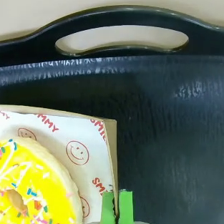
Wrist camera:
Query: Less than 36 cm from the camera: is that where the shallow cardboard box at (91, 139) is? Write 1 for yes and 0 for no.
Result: 1
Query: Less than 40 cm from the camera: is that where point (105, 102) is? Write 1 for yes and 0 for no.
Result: 1
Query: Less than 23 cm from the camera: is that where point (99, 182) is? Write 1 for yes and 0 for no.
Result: 1
